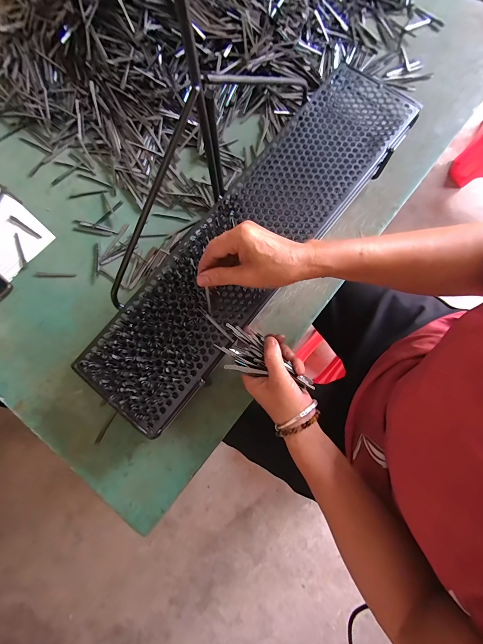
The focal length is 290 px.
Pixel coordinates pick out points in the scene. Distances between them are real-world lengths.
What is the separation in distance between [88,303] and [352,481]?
0.45m

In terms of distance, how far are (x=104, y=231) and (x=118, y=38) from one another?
33.2cm

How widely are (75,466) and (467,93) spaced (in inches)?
35.73

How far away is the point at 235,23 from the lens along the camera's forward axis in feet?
1.62

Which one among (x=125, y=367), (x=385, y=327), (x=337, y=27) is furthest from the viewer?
(x=337, y=27)

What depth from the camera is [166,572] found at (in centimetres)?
96.1

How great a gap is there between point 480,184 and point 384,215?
3.269 ft

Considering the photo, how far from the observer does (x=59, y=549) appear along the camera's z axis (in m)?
0.93

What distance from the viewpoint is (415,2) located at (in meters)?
0.57

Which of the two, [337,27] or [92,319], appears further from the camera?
[337,27]

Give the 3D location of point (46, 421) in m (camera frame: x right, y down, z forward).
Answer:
(-0.286, 0.146, 0.424)

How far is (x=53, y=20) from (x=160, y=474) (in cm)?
79.6

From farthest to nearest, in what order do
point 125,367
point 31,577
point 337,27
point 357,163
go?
1. point 31,577
2. point 337,27
3. point 357,163
4. point 125,367

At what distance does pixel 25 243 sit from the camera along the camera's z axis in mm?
484

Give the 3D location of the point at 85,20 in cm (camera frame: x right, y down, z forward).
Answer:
(-26.4, -50.9, 48.9)

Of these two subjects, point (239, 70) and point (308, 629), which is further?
point (308, 629)

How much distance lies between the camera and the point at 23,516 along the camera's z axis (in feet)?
3.04

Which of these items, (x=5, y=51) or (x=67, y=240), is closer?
(x=67, y=240)

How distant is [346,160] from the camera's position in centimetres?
42.7

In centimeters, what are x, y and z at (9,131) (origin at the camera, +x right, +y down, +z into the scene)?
(-42.2, -34.7, 52.7)

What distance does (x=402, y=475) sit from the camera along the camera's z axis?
26.1 centimetres

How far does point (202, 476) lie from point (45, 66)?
1113 millimetres

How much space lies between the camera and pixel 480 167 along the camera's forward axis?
3.625ft
